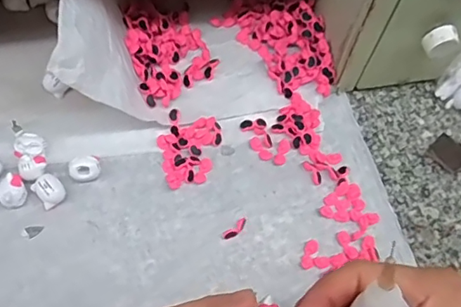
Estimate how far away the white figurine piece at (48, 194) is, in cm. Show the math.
Opposite edges: (39, 176), (59, 204)
Physical size ~ 2.7 cm
Size in the image = sqrt((59 - 39)**2 + (204 - 176)**2) = 34 px
Focal length ~ 500 px
Depth = focal length * physical size / size in the image = 500 * 2.7 / 34 = 39.7 cm
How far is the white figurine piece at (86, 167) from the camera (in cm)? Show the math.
Opposite edges: (68, 168), (101, 168)
Physical size ~ 2.7 cm
Size in the image = 101 - 68 = 33 px
Depth = focal length * physical size / size in the image = 500 * 2.7 / 33 = 40.9 cm
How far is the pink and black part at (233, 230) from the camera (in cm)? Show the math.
Opposite edges: (223, 239), (246, 219)
Physical size ~ 2.5 cm
Size in the image = sqrt((246 - 223)**2 + (239 - 219)**2) = 30 px
Depth = focal length * physical size / size in the image = 500 * 2.5 / 30 = 41.7 cm
